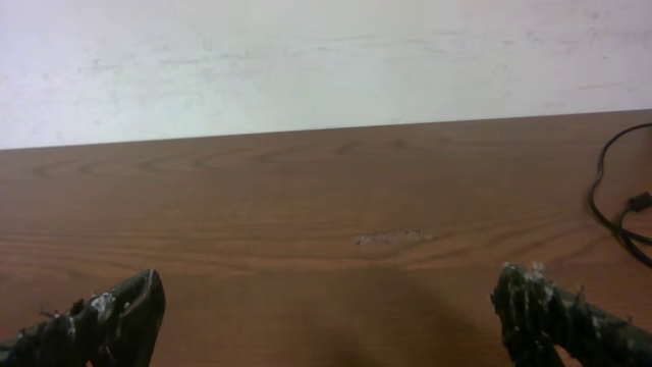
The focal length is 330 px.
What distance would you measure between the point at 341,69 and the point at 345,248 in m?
0.337

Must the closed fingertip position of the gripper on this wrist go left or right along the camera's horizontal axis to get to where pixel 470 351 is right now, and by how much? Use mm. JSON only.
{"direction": "right", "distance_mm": 110}

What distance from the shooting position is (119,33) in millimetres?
546

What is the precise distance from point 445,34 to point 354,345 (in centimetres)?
48.6

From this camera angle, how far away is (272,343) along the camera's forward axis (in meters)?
0.265

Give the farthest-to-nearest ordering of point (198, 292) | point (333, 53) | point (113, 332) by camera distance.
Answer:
point (333, 53)
point (198, 292)
point (113, 332)

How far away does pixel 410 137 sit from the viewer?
55.9cm

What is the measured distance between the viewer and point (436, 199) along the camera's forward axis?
408 mm

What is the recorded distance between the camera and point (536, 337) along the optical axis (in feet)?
0.269

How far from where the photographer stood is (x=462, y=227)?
1.183ft

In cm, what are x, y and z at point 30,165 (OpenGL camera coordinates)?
(-52.7, 2.9, -59.0)

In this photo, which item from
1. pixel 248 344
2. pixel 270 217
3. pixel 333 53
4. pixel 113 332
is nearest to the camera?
pixel 113 332

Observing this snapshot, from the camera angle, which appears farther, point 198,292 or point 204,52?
point 204,52

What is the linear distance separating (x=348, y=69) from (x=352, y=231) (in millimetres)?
313

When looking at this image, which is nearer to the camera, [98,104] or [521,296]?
[521,296]

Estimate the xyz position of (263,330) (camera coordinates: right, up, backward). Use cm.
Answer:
(-4.9, -12.4, -27.4)

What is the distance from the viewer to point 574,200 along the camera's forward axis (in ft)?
1.259

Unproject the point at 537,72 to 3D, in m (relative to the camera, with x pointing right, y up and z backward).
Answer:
(0.363, 0.184, -0.555)

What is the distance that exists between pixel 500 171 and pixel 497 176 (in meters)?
0.014

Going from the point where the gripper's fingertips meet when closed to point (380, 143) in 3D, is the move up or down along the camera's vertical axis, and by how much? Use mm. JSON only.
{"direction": "up", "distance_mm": 99}

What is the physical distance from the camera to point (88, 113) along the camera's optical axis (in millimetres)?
619

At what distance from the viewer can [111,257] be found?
366mm

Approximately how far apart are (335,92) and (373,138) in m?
0.106

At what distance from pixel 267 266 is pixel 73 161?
48.4cm

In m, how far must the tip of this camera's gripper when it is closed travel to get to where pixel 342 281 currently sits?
0.225

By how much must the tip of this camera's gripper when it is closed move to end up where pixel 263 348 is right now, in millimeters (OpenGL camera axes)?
(-47, -97, -166)

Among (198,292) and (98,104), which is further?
(98,104)
